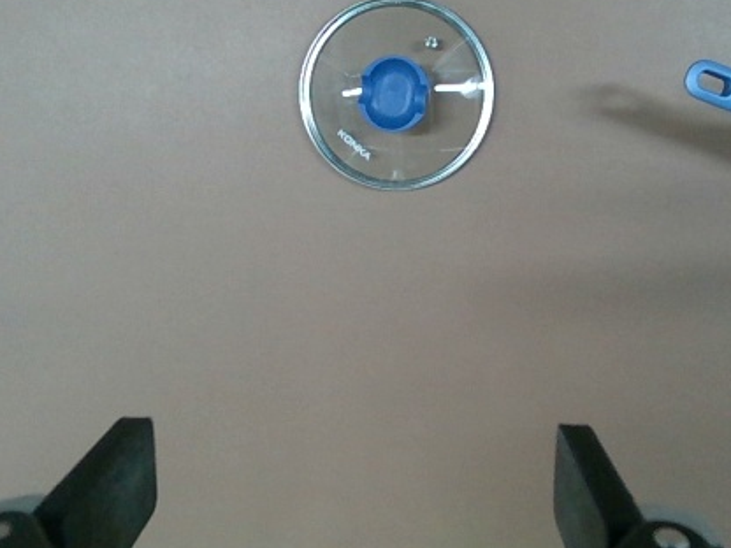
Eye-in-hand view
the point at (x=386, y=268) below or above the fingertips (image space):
above
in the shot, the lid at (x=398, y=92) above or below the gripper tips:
above
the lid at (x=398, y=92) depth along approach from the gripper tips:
40.3 centimeters
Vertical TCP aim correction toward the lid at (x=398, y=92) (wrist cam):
up
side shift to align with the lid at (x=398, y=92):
right: 0.9 centimeters
